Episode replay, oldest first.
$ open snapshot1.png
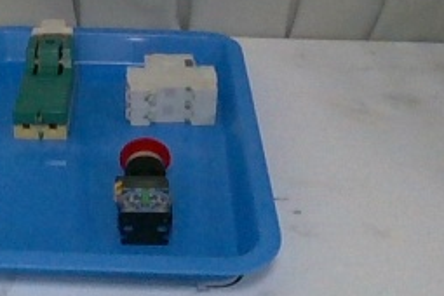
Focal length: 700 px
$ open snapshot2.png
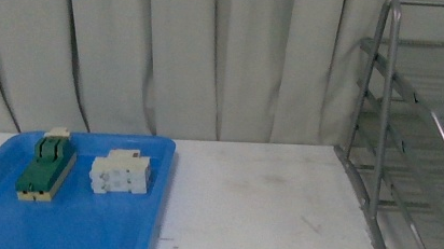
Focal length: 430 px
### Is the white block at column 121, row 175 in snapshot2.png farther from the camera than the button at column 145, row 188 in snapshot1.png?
Yes

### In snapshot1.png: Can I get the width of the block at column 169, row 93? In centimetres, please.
7.5

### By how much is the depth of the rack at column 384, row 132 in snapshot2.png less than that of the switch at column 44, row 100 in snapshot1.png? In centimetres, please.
8.2

